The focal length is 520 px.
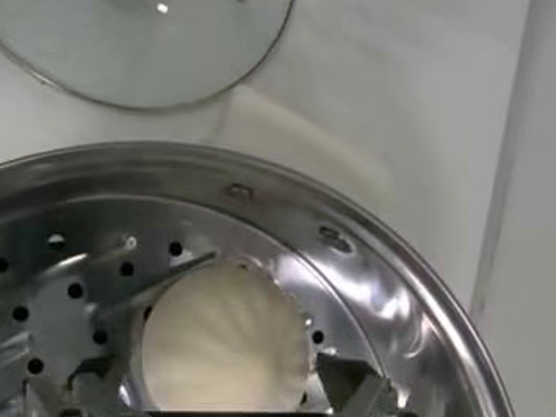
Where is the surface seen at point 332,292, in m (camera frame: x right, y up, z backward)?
(0.026, -0.042, -0.261)

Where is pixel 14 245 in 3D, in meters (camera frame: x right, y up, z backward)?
(-0.107, -0.015, -0.198)

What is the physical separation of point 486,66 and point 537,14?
0.09 m

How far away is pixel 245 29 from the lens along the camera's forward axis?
0.44m

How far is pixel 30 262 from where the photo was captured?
0.672ft

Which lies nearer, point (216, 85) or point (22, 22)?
point (22, 22)

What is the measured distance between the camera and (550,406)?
424 millimetres

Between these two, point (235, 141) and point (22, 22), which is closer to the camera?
point (22, 22)

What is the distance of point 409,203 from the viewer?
19.57 inches

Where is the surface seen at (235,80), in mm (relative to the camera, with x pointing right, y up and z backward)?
(-36, 103, -430)

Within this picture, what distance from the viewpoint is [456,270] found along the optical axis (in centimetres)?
51.1

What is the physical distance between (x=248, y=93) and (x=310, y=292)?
226 mm

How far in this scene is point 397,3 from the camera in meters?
0.52

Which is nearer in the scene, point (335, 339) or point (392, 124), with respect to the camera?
point (335, 339)

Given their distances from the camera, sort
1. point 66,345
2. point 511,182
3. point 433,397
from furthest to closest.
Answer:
point 511,182 → point 433,397 → point 66,345

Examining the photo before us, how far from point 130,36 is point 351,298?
0.901ft

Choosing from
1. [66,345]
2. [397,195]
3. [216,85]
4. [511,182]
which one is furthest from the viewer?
[511,182]

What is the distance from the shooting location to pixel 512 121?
1.856ft

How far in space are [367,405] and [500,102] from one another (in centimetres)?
47.0

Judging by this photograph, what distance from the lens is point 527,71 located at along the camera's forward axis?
0.58m

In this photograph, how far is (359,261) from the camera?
0.22 meters

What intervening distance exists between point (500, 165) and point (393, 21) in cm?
17.6

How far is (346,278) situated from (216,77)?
245 millimetres
